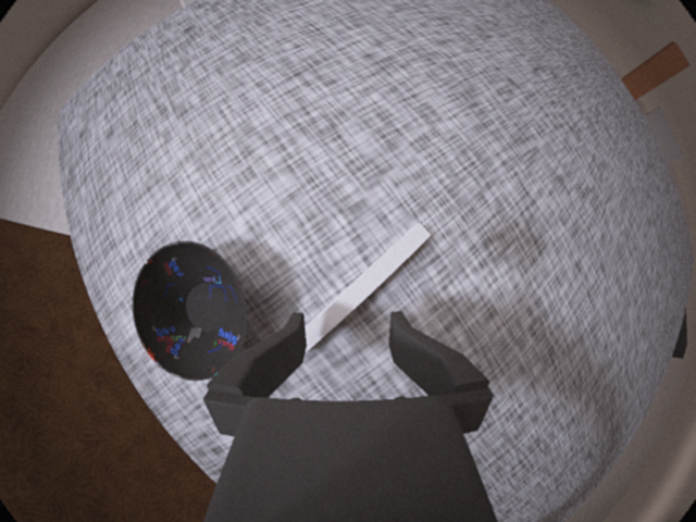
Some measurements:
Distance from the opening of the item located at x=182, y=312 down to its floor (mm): 38 millimeters
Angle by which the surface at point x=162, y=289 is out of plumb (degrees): 38°
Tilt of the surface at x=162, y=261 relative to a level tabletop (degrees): 63°
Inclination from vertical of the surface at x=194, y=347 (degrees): 40°
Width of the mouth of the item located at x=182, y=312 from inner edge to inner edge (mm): 91 millimeters
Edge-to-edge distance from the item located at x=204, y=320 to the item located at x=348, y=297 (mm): 29 millimeters
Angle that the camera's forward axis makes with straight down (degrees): 7°
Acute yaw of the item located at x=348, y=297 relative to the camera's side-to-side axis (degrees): 43°
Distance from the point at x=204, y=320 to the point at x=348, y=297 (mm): 116 millimeters
